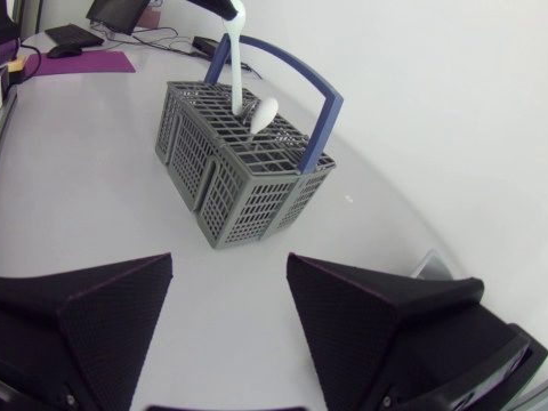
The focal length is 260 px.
If I'm looking through this camera, how far away is the basket at column 243, row 171? Roughly is fine. Tell me briefly.
The camera is separated from the basket at column 243, row 171 by 239 mm.
Could you check if the white spoon at column 264, row 112 is closer to the camera than 200 mm? True or false?
false
is the camera less than 700 mm away from the point at column 115, row 142
True or false?
true
